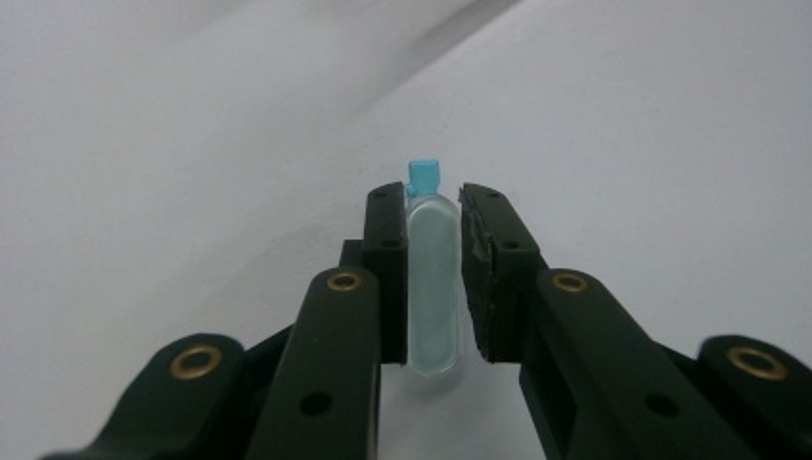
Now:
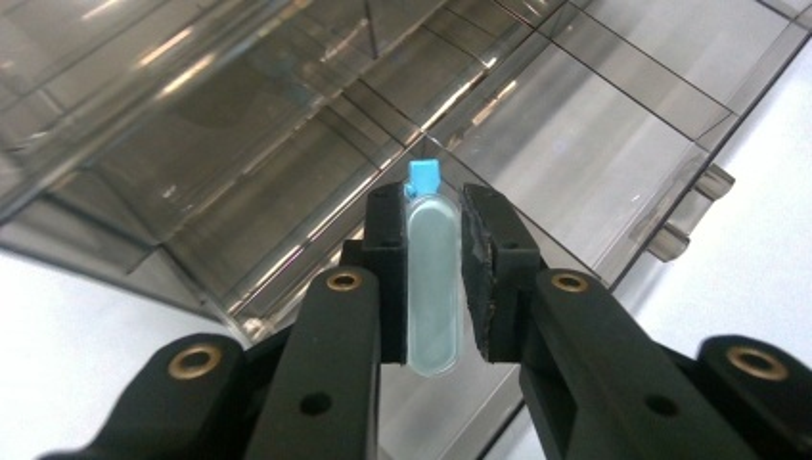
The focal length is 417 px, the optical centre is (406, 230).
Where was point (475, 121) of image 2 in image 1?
out of view
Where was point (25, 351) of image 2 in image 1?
out of view
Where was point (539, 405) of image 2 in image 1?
on the gripper
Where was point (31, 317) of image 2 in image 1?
out of view
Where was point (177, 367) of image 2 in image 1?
on the gripper
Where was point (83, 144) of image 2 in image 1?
moved
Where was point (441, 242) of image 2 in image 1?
moved
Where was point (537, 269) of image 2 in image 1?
on the gripper
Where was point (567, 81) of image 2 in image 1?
out of view
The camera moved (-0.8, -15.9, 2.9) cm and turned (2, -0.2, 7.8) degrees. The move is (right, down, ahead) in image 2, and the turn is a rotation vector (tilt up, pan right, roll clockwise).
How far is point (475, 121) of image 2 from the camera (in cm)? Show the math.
Same point in image 1: out of view, so can't triangulate
Depth by eye: about 18.8 cm
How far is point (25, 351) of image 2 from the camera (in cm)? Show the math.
Same point in image 1: out of view, so can't triangulate
Depth by eye: about 16.1 cm
